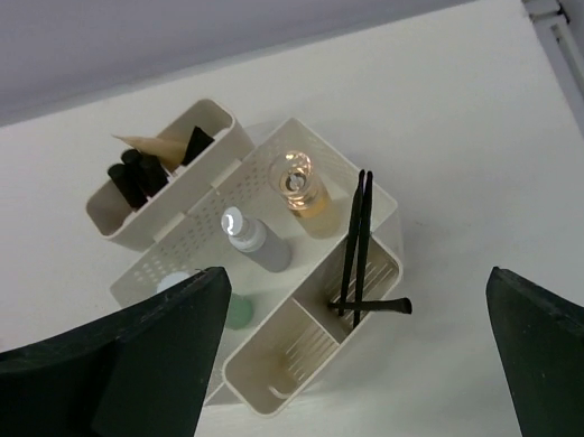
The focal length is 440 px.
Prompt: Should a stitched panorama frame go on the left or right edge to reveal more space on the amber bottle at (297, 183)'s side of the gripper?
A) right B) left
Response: B

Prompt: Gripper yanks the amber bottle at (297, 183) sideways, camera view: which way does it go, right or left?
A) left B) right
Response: B

